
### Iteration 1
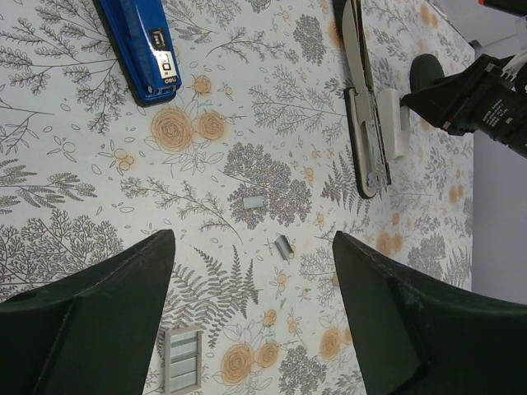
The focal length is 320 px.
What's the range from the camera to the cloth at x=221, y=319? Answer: 31.4 centimetres

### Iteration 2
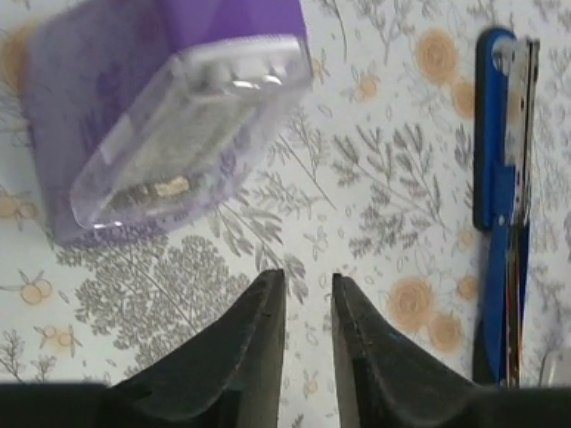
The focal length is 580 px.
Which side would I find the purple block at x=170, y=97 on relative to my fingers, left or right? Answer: left
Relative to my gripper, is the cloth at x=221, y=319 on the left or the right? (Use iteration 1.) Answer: left
